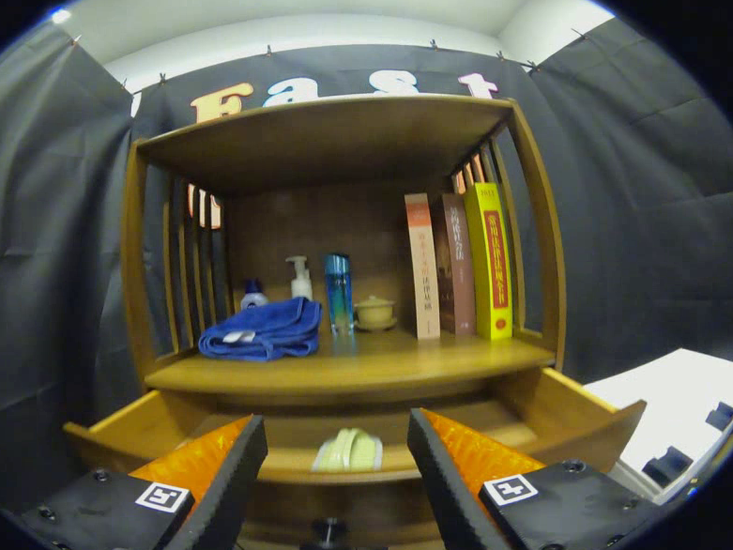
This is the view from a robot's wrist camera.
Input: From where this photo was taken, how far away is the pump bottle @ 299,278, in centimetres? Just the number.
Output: 67.7
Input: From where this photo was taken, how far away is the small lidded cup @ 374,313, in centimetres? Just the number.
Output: 62.5
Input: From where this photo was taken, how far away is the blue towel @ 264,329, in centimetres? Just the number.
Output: 46.1
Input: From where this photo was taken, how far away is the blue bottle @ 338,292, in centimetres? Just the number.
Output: 65.3
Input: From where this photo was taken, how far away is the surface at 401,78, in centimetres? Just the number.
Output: 116.1
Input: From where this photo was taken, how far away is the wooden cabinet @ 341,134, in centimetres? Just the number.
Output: 45.7
